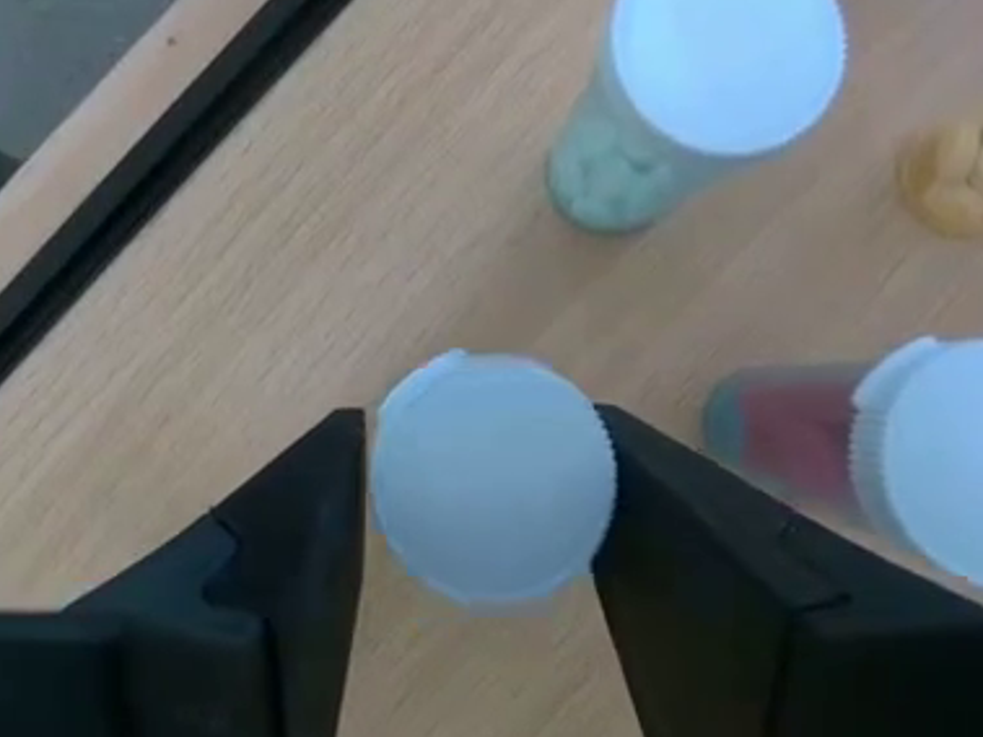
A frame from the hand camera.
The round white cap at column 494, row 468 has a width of 2.4 centimetres.
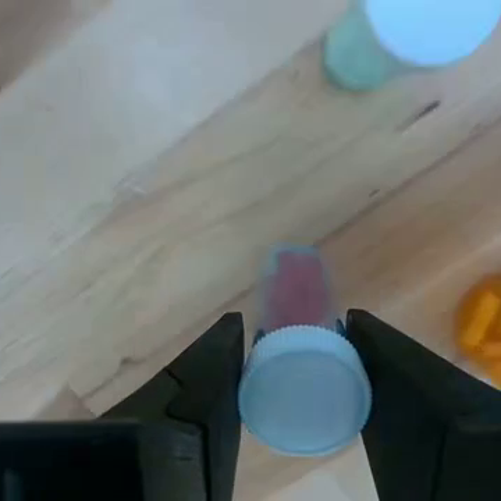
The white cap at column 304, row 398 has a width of 2.3 centimetres.
